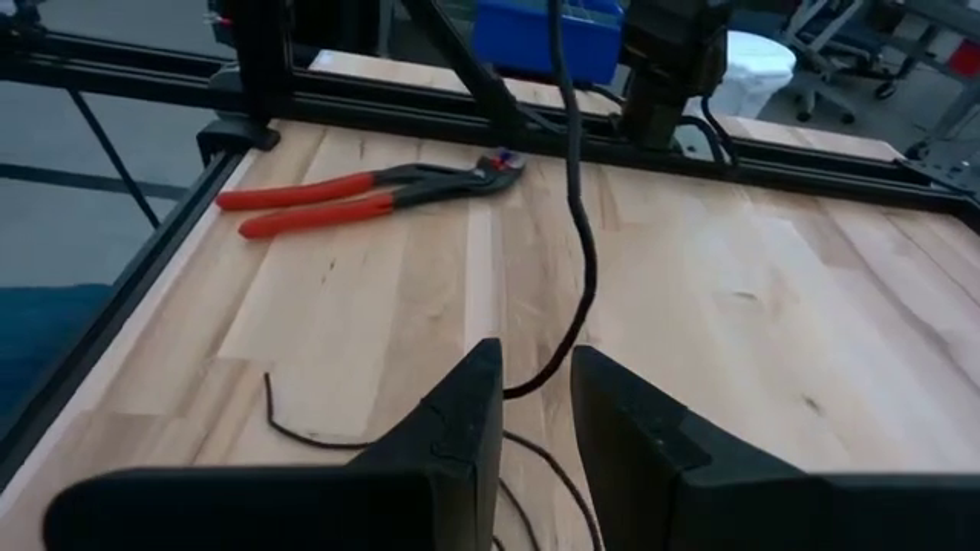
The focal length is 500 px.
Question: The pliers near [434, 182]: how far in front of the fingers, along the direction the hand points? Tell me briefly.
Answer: Roughly 0.300 metres ahead of the tips.

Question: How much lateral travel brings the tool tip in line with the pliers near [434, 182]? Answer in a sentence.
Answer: It's 0.058 metres left.

